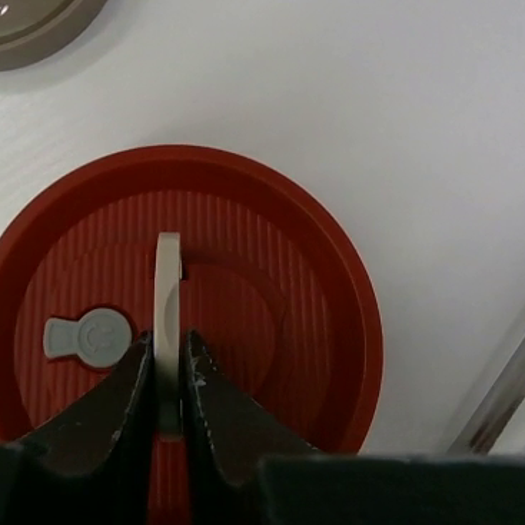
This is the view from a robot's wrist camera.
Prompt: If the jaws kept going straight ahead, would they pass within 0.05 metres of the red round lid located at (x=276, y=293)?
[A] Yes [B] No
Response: A

